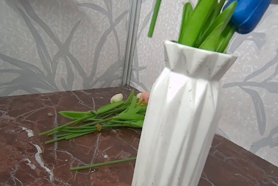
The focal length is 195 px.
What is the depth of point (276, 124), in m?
0.52
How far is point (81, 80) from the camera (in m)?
0.81
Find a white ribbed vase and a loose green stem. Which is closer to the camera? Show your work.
White ribbed vase: pixel (176, 136), depth ≈ 19.3 cm
Loose green stem: pixel (104, 163), depth ≈ 39.1 cm
Comparison: 19.3 < 39.1
Closer to the camera: white ribbed vase
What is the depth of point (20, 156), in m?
0.37
